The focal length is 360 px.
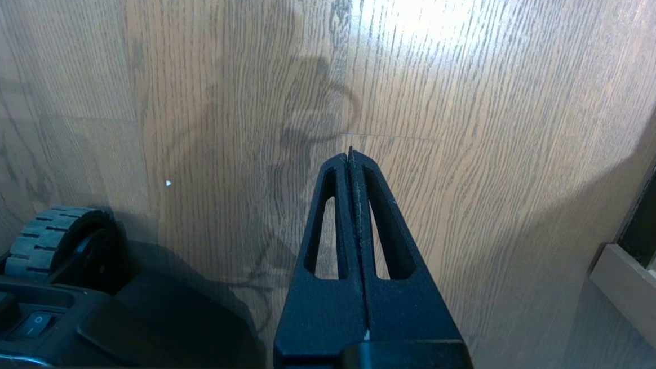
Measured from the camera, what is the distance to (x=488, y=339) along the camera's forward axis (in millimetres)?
591

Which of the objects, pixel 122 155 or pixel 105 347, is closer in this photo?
pixel 105 347

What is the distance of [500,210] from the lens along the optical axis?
484mm

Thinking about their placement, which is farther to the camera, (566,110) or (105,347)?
(566,110)

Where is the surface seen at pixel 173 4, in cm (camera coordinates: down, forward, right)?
(-19.9, 38.5, -17.1)

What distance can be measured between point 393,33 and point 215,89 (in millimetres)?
214

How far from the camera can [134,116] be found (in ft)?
1.440

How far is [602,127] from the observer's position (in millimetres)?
437

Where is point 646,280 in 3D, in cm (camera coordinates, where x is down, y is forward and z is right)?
(11.1, 42.3, 36.9)

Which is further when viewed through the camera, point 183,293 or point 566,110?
point 183,293

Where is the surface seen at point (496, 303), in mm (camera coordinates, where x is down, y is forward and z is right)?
(181, 555, 256)

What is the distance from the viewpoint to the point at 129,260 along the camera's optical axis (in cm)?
53.1

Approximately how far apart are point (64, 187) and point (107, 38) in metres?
0.222

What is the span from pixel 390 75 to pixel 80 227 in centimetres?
41.4

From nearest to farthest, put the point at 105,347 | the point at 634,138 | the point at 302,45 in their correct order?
the point at 105,347
the point at 302,45
the point at 634,138

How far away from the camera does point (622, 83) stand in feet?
1.361

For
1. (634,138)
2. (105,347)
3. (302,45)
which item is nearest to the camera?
(105,347)

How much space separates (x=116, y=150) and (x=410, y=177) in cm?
38.3

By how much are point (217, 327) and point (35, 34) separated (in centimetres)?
42.1

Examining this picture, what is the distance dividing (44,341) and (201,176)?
0.792 feet

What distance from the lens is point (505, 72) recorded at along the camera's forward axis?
0.410 m

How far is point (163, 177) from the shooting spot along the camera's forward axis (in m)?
0.472

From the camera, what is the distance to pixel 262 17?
389mm
